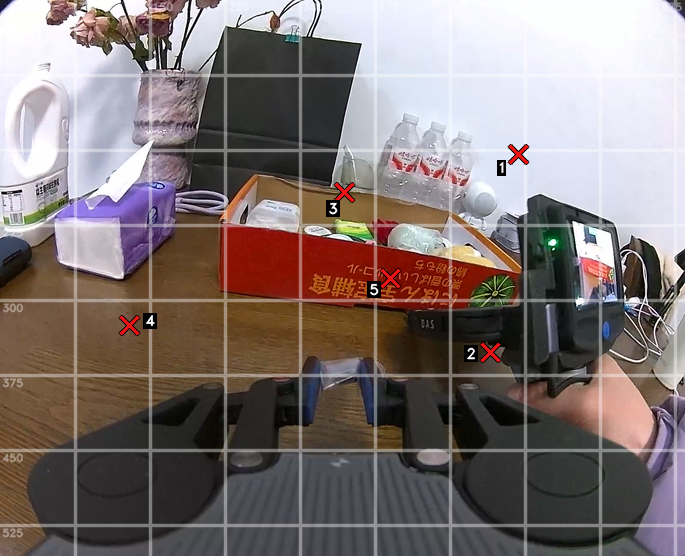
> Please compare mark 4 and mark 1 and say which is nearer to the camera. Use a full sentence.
Of mark 4 and mark 1, the lower depth value goes to mark 4.
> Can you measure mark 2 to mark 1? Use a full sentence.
Mark 2 and mark 1 sit about 0.595 m from each other.
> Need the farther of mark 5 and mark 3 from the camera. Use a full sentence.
Between mark 5 and mark 3, the object deeper in the scene is mark 3.
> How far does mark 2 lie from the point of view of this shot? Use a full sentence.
In camera coordinates, mark 2 has a depth of 0.301 m.
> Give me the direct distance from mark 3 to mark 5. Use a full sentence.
Mark 3 and mark 5 are 0.230 m apart.
